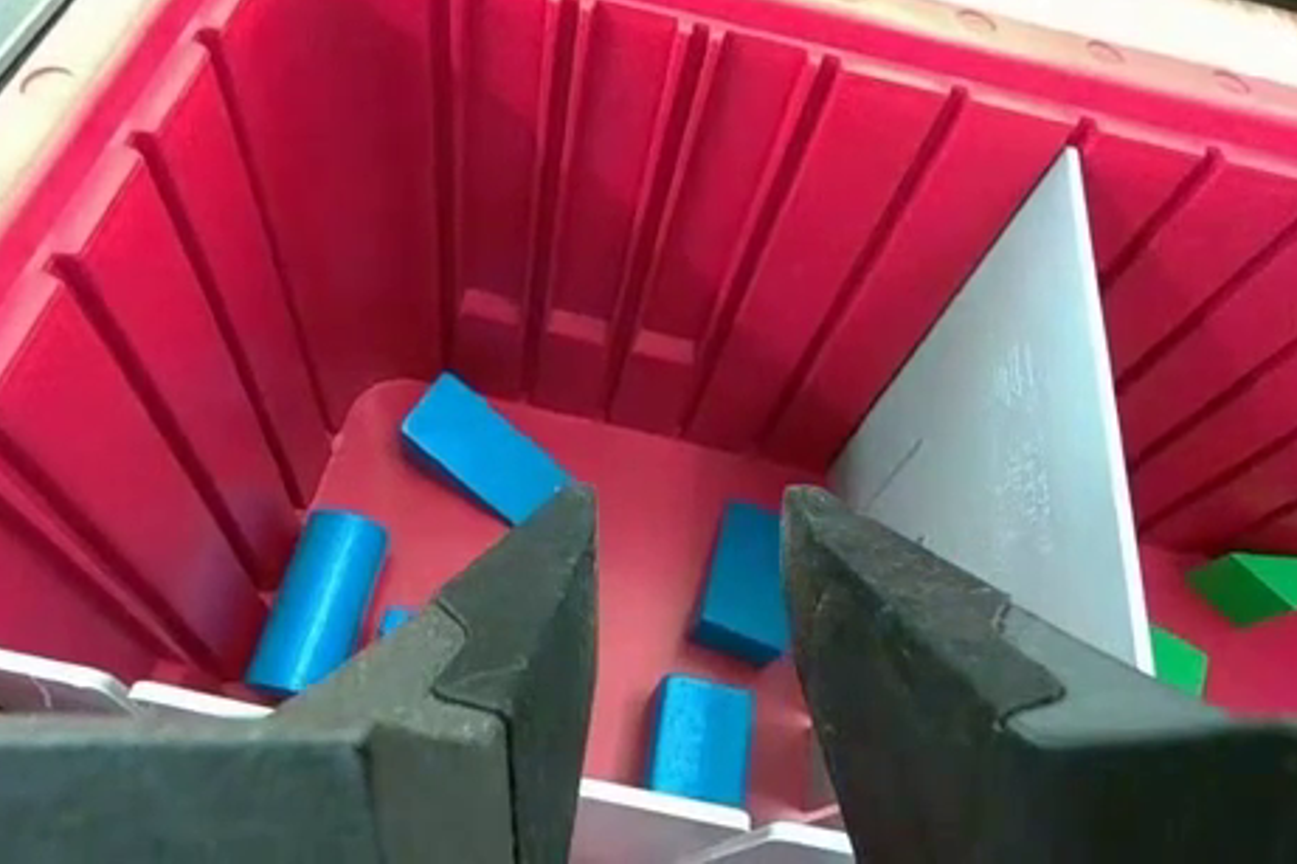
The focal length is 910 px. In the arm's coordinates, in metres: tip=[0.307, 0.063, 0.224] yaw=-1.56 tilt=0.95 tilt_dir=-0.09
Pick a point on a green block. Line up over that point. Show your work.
Green block: pixel (1259, 586)
Going straight down, the gripper lands at: (547, 811)
Offset right in the picture ≈ 0.276 m
Offset up in the picture ≈ 0.080 m
Picture right, in the arm's axes = (cos(yaw), sin(yaw)) = (cos(-1.56), sin(-1.56)) = (0.011, -1.000)
Picture up, in the arm's axes = (-sin(yaw), cos(yaw)) = (1.000, 0.011)
Move = offset right × picture right + offset up × picture up = 0.276 × (0.011, -1.000) + 0.080 × (1.000, 0.011) = (0.083, -0.275) m
New position = tip + move = (0.307, 0.063) + (0.083, -0.275) = (0.390, -0.212) m
Distance to move = √(0.083² + (-0.275)²) = 0.287 m
Lined up already (within 0.02 m)? 0.287 ≥ 0.02, so no
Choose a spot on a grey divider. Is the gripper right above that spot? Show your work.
Grey divider: pixel (983, 454)
Going straight down, the gripper lands at: (547, 811)
Offset right in the picture ≈ 0.100 m
Offset up in the picture ≈ 0.066 m
Picture right, in the arm's axes = (cos(yaw), sin(yaw)) = (cos(-1.56), sin(-1.56)) = (0.011, -1.000)
Picture up, in the arm's axes = (-sin(yaw), cos(yaw)) = (1.000, 0.011)
Move = offset right × picture right + offset up × picture up = 0.100 × (0.011, -1.000) + 0.066 × (1.000, 0.011) = (0.067, -0.099) m
New position = tip + move = (0.307, 0.063) + (0.067, -0.099) = (0.374, -0.036) m
Distance to move = √(0.067² + (-0.099)²) = 0.120 m
Lined up (within 0.02 m)? 0.120 ≥ 0.02, so no
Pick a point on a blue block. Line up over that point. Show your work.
Blue block: pixel (465, 440)
Going straight down, the gripper lands at: (547, 811)
Offset right in the picture ≈ -0.038 m
Offset up in the picture ≈ 0.125 m
Picture right, in the arm's axes = (cos(yaw), sin(yaw)) = (cos(-1.56), sin(-1.56)) = (0.011, -1.000)
Picture up, in the arm's axes = (-sin(yaw), cos(yaw)) = (1.000, 0.011)
Move = offset right × picture right + offset up × picture up = -0.038 × (0.011, -1.000) + 0.125 × (1.000, 0.011) = (0.125, 0.039) m
New position = tip + move = (0.307, 0.063) + (0.125, 0.039) = (0.432, 0.102) m
Distance to move = √(0.125² + 0.039²) = 0.131 m
Lined up already (within 0.02 m)? 0.131 ≥ 0.02, so no
